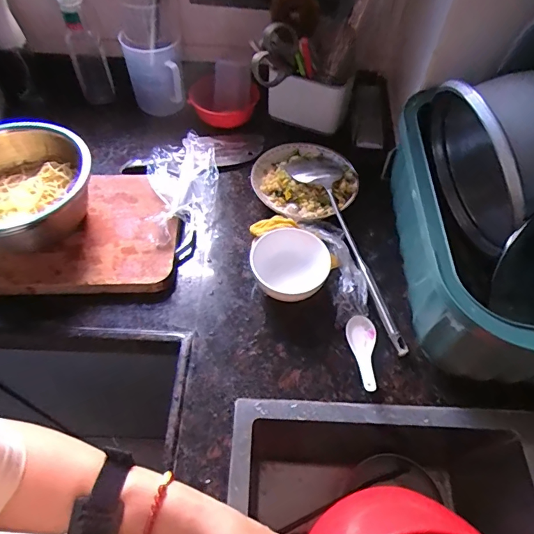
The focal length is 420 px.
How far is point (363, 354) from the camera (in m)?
0.53
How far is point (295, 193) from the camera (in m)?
0.71
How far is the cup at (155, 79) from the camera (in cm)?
84.1
